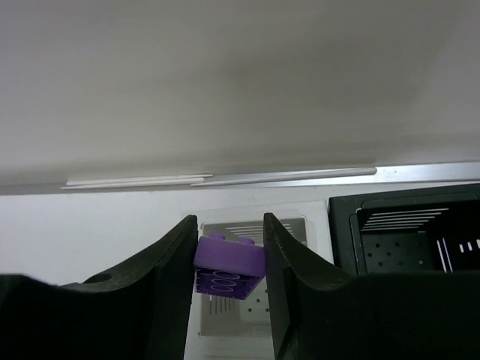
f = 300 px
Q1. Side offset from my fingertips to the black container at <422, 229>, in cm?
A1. 16.8 cm right.

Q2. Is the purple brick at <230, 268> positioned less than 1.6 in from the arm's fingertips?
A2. Yes.

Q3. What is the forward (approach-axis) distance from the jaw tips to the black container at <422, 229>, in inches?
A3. 2.2 in.

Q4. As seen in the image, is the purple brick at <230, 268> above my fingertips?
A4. No.

